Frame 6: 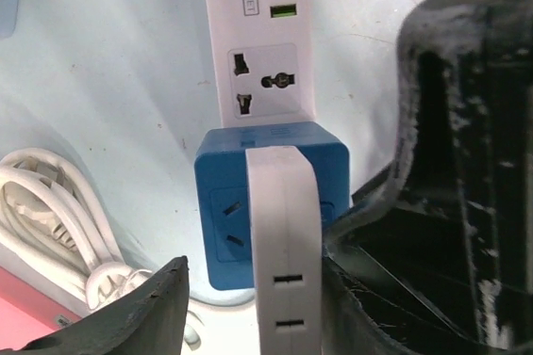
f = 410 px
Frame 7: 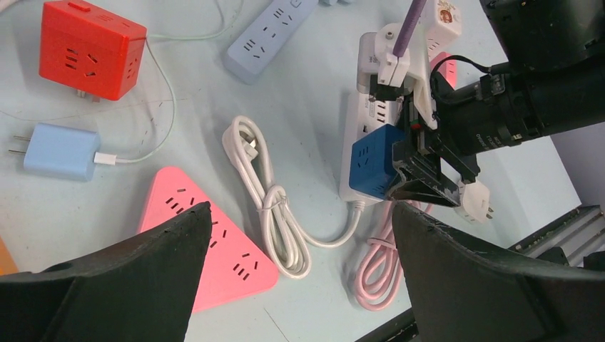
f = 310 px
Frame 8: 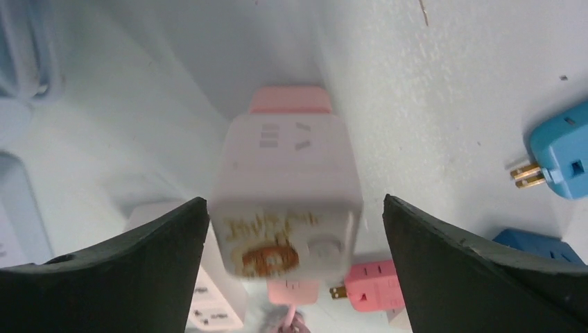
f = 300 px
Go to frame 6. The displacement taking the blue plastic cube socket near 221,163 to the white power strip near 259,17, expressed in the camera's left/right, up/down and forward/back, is 1.5 cm to the right, 7.6 cm up and 4.3 cm forward.
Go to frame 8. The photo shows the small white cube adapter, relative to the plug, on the left.
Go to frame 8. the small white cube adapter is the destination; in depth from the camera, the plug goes closer
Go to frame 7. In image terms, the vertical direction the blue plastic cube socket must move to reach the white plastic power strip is up.
